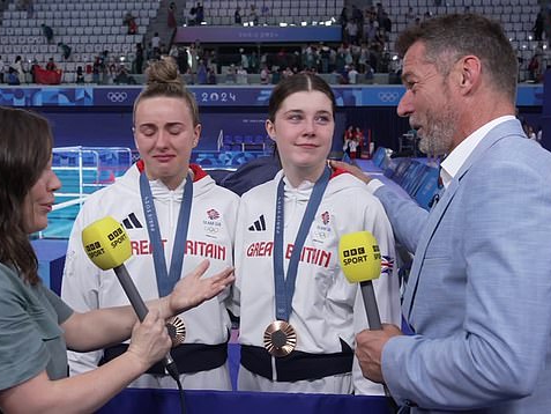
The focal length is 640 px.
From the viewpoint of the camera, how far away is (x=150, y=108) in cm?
215

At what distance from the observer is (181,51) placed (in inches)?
797

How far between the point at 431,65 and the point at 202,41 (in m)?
23.1

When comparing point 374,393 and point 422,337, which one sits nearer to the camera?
point 422,337

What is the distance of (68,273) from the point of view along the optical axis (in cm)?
213

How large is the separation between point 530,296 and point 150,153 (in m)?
1.40

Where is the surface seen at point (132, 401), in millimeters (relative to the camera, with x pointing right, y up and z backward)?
(-374, -508, -1650)

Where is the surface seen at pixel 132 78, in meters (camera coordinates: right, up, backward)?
(-4.45, 4.00, -19.63)

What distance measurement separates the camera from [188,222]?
7.01 ft

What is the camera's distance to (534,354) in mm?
1109

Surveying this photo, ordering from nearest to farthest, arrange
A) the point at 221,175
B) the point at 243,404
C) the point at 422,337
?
the point at 422,337
the point at 243,404
the point at 221,175

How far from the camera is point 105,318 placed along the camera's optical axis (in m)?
1.68

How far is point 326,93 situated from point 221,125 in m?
19.5

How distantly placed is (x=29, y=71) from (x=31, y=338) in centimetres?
2070

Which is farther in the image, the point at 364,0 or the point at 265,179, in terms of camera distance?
the point at 364,0

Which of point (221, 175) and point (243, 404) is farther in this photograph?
point (221, 175)

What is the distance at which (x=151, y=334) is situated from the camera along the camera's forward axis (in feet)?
4.47

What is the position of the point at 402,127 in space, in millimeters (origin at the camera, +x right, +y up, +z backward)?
(4149, 2588, -21080)

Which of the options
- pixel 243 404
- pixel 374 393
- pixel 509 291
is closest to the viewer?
pixel 509 291

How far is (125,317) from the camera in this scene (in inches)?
66.2

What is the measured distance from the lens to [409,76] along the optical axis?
56.9 inches

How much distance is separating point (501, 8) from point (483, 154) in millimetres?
24650

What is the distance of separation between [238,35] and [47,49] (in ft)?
22.5
